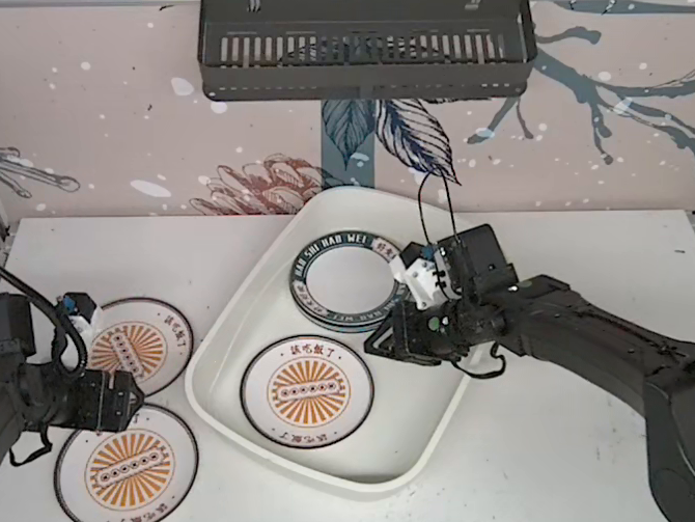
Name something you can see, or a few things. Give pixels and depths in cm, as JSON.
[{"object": "black hanging wire basket", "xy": [299, 50], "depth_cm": 106.9}]
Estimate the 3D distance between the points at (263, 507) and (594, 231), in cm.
69.9
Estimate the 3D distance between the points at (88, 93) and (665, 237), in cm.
92.4
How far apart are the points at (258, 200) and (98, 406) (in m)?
0.54
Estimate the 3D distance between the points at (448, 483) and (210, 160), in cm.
61.1
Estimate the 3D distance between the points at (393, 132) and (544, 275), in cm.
45.9
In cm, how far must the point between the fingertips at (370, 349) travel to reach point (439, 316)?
13.4
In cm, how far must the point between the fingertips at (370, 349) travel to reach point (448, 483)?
19.3
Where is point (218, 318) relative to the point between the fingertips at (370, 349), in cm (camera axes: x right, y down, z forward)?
-20.0, -3.8, 3.5
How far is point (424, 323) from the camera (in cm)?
87.4
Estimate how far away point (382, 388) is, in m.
1.02
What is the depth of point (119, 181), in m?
1.23
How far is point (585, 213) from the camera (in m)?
1.25
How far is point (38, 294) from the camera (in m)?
0.82
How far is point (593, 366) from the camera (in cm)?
64.5
